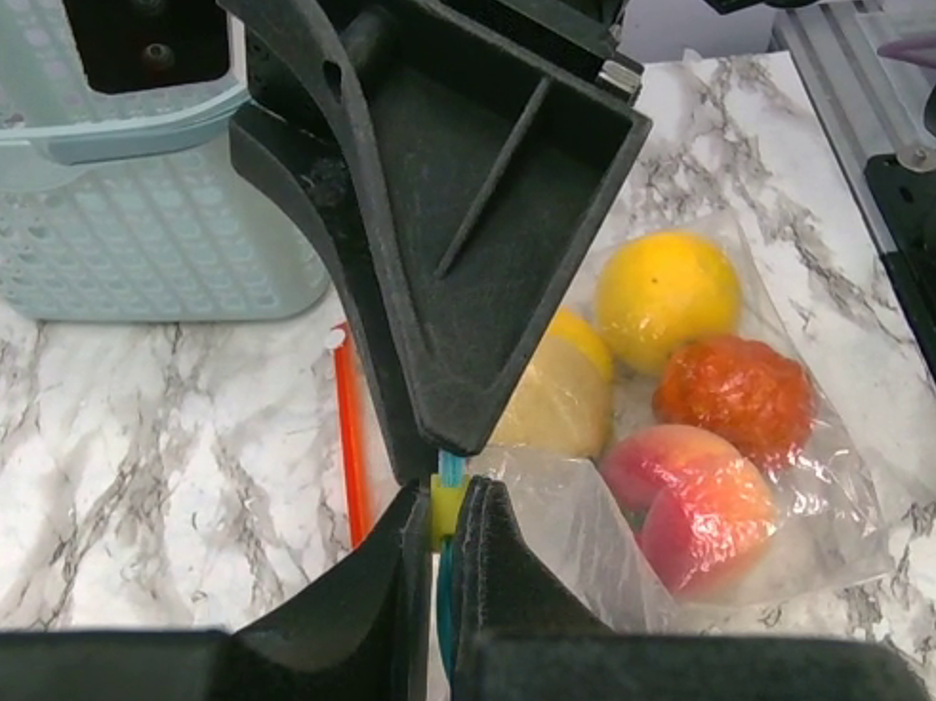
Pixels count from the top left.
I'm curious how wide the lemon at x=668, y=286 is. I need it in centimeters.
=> 7.8 cm
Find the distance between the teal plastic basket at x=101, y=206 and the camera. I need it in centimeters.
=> 40.1 cm
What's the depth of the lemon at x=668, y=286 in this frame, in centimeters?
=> 39.3 cm
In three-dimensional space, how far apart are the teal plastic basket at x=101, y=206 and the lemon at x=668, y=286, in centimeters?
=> 30.7 cm
